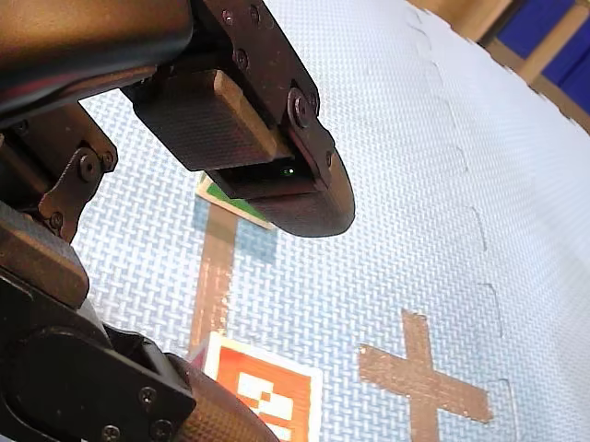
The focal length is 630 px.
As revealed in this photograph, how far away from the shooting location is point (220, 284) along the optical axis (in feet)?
0.686

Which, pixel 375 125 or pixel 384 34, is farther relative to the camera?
pixel 384 34

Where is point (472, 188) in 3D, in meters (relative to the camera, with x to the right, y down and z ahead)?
(0.124, -0.035, 0.349)

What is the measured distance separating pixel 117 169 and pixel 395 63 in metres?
0.260

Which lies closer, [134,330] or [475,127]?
[134,330]

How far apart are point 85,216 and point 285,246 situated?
77mm

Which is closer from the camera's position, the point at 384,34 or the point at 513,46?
the point at 384,34

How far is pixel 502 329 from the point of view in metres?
0.278

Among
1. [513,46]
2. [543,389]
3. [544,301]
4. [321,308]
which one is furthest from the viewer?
[513,46]

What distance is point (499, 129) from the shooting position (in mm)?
435

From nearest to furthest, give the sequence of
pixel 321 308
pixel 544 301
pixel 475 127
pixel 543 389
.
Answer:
pixel 321 308, pixel 543 389, pixel 544 301, pixel 475 127

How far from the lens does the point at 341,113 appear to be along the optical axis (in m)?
0.322

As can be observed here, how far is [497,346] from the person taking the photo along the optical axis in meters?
0.268

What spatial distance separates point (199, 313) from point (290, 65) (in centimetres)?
9.7

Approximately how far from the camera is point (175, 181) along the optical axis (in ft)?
0.746

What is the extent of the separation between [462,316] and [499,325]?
28 millimetres

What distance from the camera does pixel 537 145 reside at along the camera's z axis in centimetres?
46.9

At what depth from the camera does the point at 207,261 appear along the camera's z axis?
0.212 meters

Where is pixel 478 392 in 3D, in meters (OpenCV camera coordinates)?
(0.091, 0.061, 0.242)

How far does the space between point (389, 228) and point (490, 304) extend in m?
0.066

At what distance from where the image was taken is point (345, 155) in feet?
0.974

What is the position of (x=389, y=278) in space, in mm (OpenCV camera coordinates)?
(53, 13, 256)

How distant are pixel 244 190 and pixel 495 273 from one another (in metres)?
0.208
